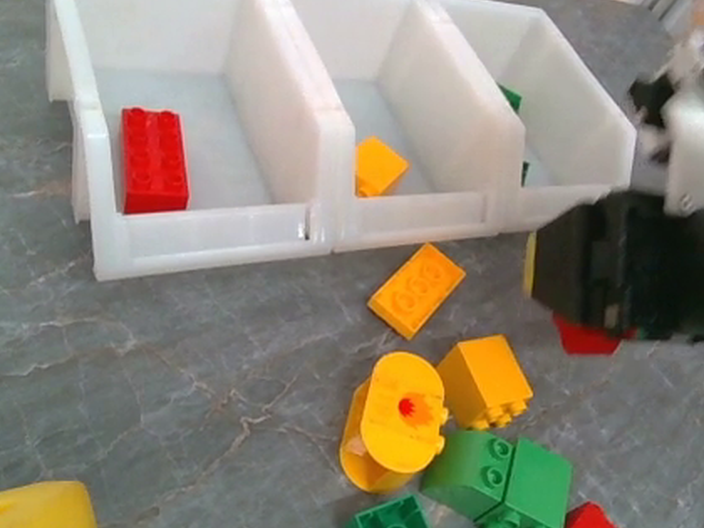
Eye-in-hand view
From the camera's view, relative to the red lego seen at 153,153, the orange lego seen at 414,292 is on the right.
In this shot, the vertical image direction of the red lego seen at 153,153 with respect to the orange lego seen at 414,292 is up.
